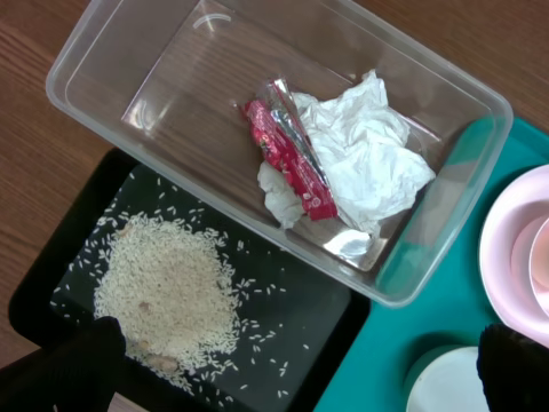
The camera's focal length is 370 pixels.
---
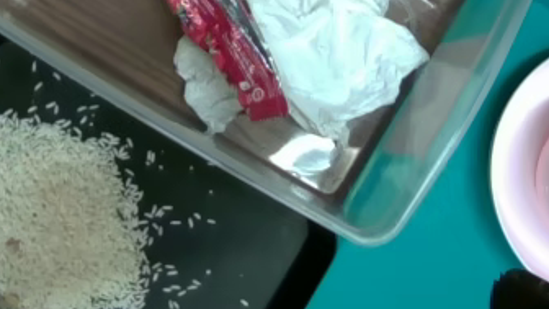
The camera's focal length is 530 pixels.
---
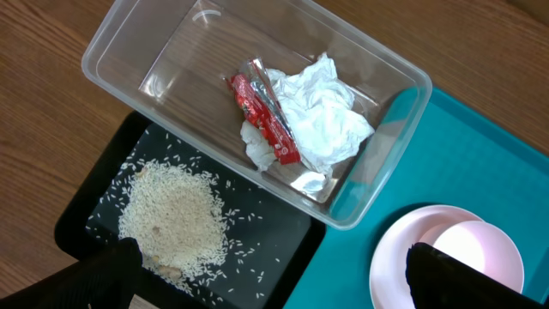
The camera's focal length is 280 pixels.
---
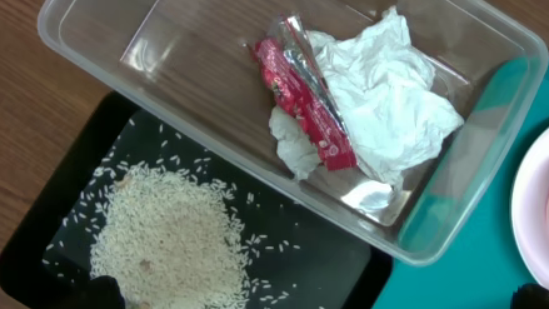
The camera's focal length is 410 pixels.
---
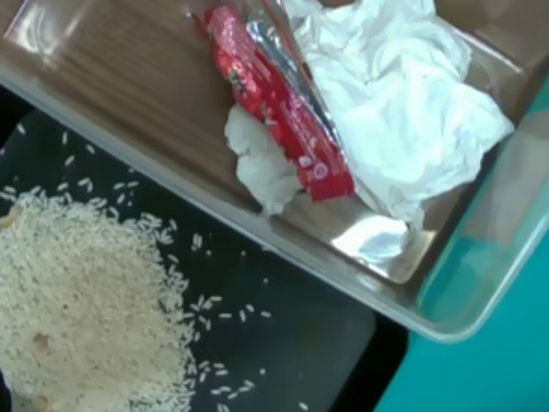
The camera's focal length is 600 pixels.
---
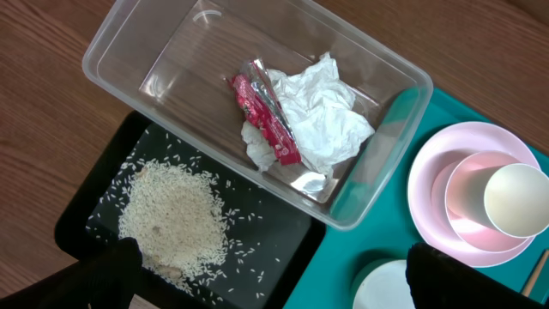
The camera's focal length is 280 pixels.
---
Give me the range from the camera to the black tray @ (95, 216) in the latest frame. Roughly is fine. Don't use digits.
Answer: three hundred forty-nine millimetres
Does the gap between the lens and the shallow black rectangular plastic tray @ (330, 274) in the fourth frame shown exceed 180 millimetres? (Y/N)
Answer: Y
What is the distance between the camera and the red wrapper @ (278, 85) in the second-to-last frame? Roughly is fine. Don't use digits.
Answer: three hundred twenty millimetres
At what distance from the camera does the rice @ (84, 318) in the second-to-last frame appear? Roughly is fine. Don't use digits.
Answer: three hundred sixty-one millimetres
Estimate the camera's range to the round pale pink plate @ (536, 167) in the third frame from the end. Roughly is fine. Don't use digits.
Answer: three hundred forty-three millimetres
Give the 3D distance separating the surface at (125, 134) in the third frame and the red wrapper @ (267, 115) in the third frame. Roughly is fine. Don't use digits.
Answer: one hundred eighty-two millimetres
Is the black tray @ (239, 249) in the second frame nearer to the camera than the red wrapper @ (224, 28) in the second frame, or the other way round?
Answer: the red wrapper
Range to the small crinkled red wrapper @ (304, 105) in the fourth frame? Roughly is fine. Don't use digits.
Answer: three hundred twenty-three millimetres
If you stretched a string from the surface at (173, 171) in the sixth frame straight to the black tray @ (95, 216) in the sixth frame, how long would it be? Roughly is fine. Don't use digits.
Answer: one hundred eleven millimetres
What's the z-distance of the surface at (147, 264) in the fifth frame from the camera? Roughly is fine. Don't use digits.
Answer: three hundred sixty-three millimetres
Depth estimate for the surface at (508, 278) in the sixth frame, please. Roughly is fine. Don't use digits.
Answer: three hundred seventy-five millimetres
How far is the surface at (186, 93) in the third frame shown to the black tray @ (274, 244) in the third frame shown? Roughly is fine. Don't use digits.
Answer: two hundred thirty-one millimetres
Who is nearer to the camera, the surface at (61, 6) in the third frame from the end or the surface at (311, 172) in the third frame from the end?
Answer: the surface at (61, 6) in the third frame from the end
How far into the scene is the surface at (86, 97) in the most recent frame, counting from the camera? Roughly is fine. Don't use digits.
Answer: three hundred fifty-nine millimetres
